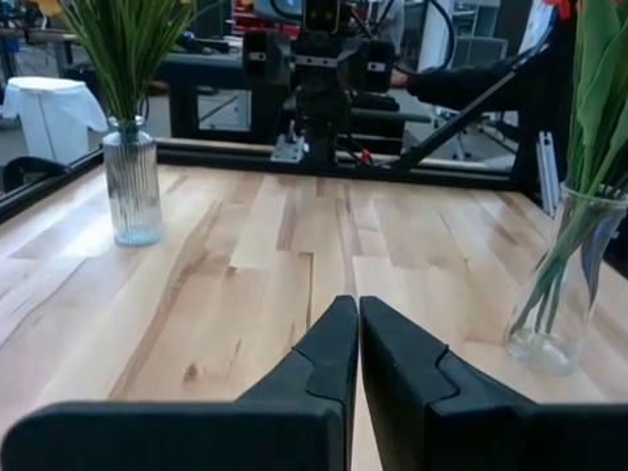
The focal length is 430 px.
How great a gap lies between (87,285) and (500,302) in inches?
15.60

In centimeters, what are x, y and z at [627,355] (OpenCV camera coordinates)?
(27.1, 10.3, 35.7)

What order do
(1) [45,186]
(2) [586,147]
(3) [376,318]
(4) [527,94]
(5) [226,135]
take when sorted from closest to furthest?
1. (3) [376,318]
2. (2) [586,147]
3. (1) [45,186]
4. (4) [527,94]
5. (5) [226,135]

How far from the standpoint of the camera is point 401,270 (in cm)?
46.1

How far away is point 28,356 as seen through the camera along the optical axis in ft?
1.01

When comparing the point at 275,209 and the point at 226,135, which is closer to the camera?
the point at 275,209

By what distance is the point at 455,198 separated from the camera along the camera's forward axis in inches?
27.07

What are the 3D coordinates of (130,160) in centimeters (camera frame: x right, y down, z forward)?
(-18.6, -7.6, 43.1)

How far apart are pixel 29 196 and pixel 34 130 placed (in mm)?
2914

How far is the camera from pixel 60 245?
1.487 ft

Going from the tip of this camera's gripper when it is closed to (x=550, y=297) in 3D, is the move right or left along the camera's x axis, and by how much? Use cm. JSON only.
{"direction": "right", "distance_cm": 17.2}

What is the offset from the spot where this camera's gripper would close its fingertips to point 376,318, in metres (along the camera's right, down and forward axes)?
(0.001, -0.002, -0.020)

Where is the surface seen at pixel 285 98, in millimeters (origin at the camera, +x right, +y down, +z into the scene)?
(-68, -331, 1029)

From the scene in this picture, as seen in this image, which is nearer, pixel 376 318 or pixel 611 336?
pixel 376 318

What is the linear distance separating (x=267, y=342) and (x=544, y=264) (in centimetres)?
22.6

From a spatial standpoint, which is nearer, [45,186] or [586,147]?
[586,147]

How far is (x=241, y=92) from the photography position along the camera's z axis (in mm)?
1038

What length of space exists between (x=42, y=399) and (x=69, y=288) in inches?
5.29

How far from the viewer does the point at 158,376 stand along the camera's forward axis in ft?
0.98

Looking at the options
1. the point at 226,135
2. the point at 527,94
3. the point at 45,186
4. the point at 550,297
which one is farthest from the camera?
the point at 226,135

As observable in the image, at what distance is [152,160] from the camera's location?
45.1 cm

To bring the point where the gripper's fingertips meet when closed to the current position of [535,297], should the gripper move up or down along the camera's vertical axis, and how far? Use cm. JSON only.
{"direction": "down", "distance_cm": 2.9}

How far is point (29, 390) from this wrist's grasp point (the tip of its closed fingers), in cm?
27.5

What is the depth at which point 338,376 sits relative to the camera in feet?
0.21

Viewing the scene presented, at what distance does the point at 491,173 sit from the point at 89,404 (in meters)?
0.82

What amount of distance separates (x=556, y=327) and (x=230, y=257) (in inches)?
12.40

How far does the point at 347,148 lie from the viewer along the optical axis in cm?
77.4
